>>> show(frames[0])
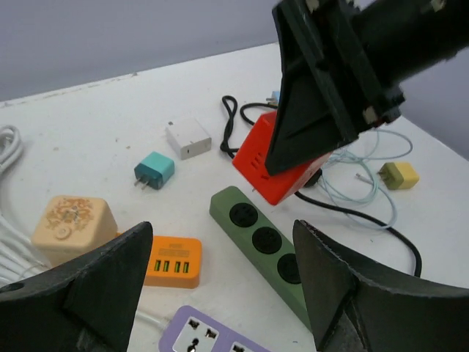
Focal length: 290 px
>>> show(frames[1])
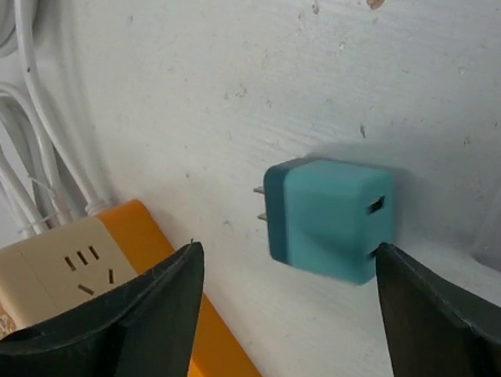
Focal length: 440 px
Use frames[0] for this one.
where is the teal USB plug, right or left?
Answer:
left
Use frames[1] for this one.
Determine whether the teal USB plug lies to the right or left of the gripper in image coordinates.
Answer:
right
